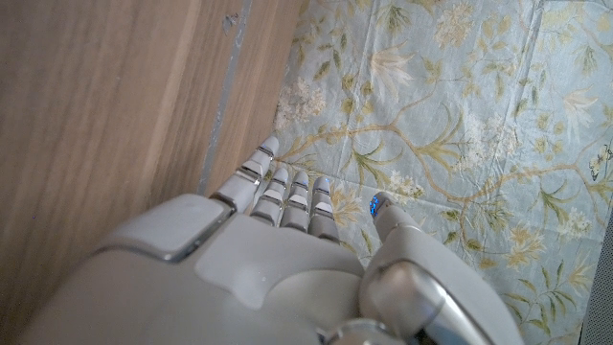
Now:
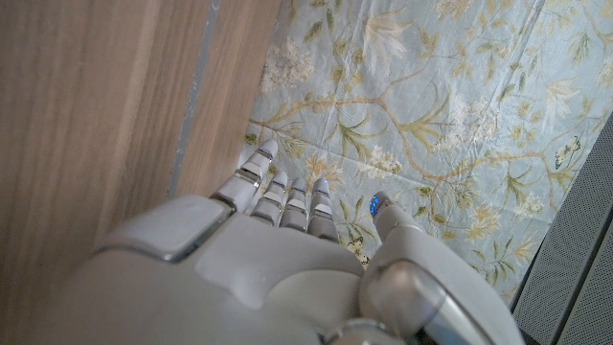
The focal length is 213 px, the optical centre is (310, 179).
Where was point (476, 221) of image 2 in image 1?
[515, 245]
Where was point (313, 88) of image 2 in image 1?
[326, 121]
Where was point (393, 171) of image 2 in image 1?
[414, 195]
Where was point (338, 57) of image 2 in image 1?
[347, 90]
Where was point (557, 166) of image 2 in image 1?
[594, 177]
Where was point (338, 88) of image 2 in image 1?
[350, 118]
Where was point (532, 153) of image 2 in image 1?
[563, 166]
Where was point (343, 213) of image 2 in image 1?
[366, 245]
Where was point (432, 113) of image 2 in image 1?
[447, 133]
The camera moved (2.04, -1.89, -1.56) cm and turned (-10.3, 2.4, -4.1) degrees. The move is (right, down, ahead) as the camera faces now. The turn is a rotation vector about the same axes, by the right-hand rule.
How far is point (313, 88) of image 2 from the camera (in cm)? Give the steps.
Same point in image 1: (326, 121)
Lens distortion: small, but non-square pixels can throw off triangulation
Estimated depth ≈ 46.8 cm
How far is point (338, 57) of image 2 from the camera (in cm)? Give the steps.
Same point in image 1: (347, 90)
Lens distortion: small, but non-square pixels can throw off triangulation
Estimated depth ≈ 45.3 cm
